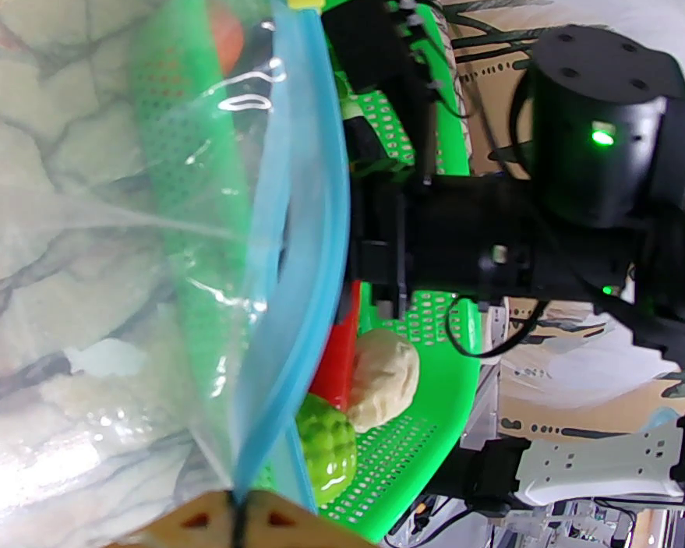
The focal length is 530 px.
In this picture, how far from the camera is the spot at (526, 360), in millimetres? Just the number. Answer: 836
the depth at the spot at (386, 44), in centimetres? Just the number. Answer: 21.3
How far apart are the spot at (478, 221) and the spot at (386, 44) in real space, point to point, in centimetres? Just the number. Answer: 8.6
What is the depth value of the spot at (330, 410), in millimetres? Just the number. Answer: 315
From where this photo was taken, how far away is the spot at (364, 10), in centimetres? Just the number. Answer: 20.9
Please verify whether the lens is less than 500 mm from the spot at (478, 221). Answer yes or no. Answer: Yes.
